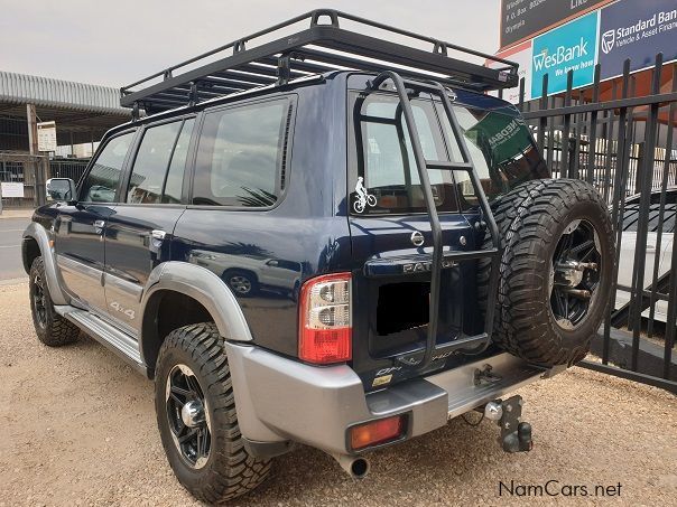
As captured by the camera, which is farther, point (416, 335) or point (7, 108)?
point (7, 108)

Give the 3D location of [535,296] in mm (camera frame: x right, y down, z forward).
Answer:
(797, 173, 2107)

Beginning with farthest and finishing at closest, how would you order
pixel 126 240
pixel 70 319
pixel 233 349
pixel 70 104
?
pixel 70 104, pixel 70 319, pixel 126 240, pixel 233 349

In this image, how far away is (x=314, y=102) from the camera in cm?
212

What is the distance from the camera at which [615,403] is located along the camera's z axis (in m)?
3.60

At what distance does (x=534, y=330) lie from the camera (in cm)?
215

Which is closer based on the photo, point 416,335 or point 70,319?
point 416,335

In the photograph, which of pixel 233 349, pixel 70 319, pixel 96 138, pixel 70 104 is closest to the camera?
pixel 233 349

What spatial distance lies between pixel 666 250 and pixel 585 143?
4.21ft

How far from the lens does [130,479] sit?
264 centimetres

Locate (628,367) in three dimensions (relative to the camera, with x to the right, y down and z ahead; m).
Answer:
(2.21, 0.87, 3.97)

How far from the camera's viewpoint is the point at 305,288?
6.15ft

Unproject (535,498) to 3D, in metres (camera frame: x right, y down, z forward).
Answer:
(0.94, 1.18, 2.50)

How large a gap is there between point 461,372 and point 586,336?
0.64 meters

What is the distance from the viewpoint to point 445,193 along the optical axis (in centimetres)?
232

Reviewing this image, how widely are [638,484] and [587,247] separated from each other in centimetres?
124

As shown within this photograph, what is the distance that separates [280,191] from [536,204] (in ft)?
3.59

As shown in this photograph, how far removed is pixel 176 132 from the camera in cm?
296

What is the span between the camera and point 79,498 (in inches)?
98.3

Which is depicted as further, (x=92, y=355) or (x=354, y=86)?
(x=92, y=355)

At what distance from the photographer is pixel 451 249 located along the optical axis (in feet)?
7.13

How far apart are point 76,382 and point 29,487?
143 cm

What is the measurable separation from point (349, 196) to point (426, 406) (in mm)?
854
